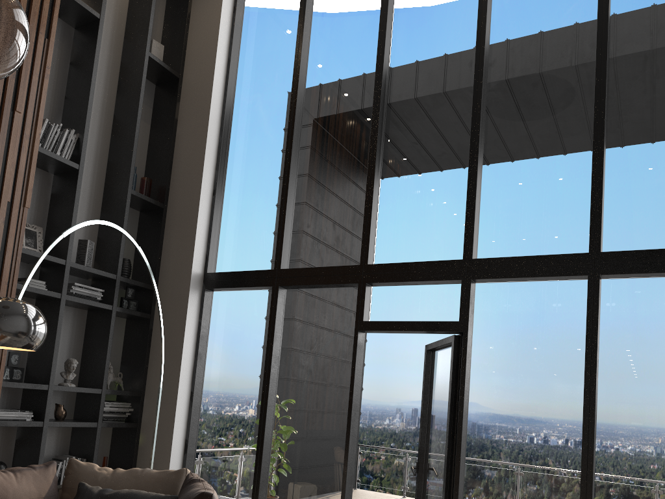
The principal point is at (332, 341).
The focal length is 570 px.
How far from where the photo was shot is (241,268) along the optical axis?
5386 mm

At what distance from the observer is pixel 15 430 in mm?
4658

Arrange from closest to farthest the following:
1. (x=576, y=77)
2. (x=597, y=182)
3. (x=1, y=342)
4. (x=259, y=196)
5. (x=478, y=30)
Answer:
(x=1, y=342)
(x=597, y=182)
(x=576, y=77)
(x=478, y=30)
(x=259, y=196)

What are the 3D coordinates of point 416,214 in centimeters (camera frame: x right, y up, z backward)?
(68, 103, -457)

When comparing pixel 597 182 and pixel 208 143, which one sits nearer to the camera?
pixel 597 182

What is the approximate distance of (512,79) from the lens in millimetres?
4330

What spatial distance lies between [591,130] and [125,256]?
13.8 feet

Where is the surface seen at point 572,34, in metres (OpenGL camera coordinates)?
(1.75, 2.24, -4.15)

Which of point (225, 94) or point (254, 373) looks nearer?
point (254, 373)

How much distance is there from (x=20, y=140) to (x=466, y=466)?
13.2 feet

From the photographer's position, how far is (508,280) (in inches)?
161

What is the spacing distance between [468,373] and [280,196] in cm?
243

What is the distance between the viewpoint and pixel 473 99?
4.35 meters

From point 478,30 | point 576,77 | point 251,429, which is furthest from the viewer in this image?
point 251,429

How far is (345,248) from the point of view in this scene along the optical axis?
485 cm

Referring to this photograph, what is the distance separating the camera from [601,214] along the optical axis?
379cm

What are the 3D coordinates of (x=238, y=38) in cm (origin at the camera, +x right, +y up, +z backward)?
(-96, 309, -579)

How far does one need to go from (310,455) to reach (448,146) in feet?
8.99

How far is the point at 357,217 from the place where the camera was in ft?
15.8

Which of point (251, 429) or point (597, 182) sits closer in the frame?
point (597, 182)

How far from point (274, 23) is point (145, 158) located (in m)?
1.84

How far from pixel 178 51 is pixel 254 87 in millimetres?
920

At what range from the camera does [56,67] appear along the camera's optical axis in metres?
4.91
